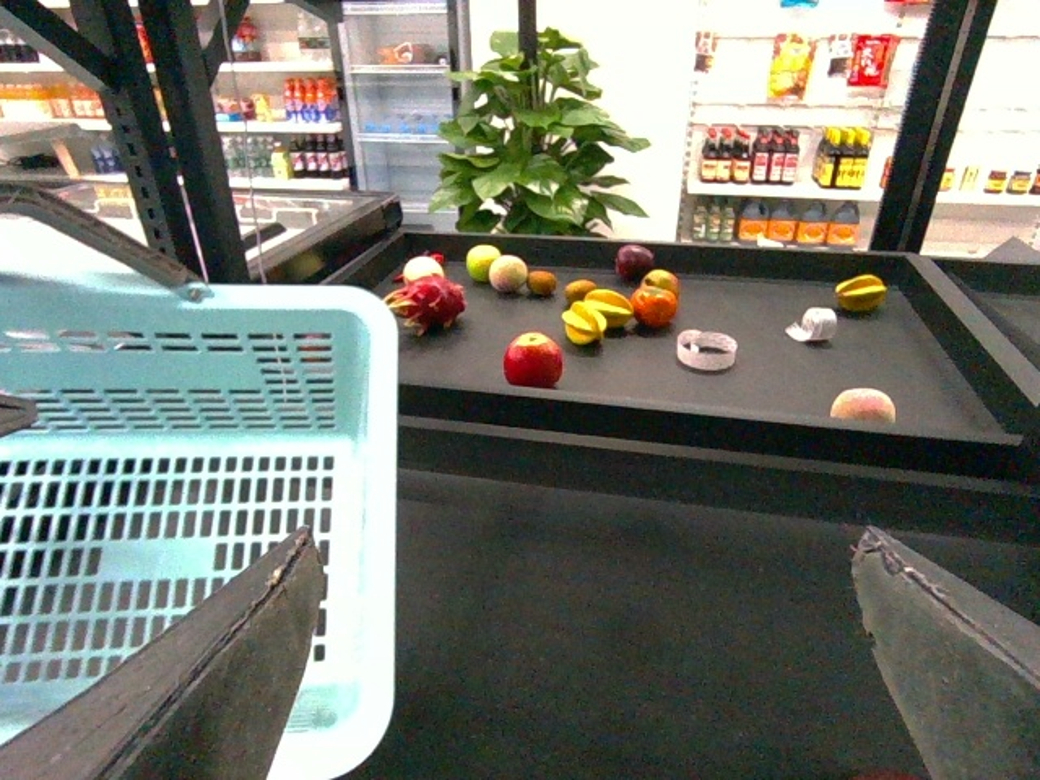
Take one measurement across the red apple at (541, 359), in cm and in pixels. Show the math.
Real size ≈ 9.6 cm
Opposite edges: (502, 359), (563, 359)
Size in the image = 563 - 502 = 61 px
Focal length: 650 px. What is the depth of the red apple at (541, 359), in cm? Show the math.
Distance = focal length · real size / size in the image = 650 · 9.6 / 61 = 102.3 cm
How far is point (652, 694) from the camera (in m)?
0.558
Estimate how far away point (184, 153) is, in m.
0.756
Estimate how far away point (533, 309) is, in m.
1.294
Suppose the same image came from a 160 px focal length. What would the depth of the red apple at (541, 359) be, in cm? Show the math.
Distance = focal length · real size / size in the image = 160 · 9.6 / 61 = 25.2 cm
